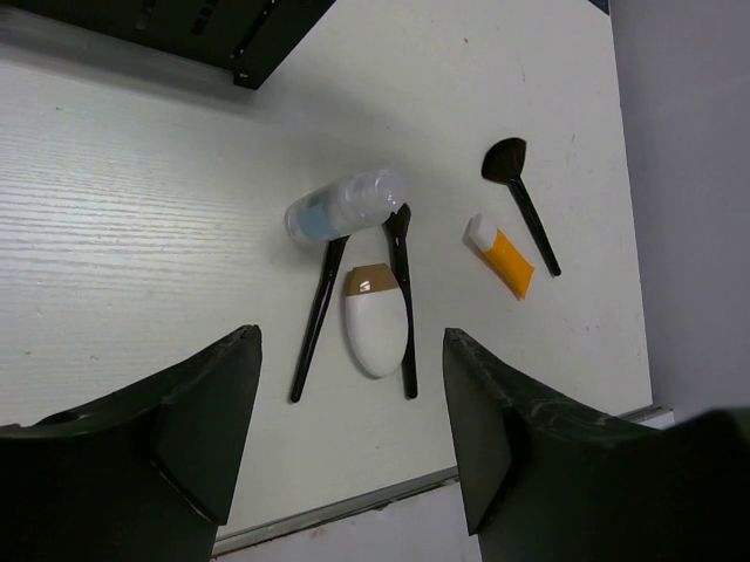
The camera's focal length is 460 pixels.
Q1. Camera's-eye view: which sideways move, right or left, would carry the gripper clear of the orange white-capped tube?
A1. left

Q2. Which half of the photo should I crop off to remove the orange white-capped tube, left or right?
A2. right

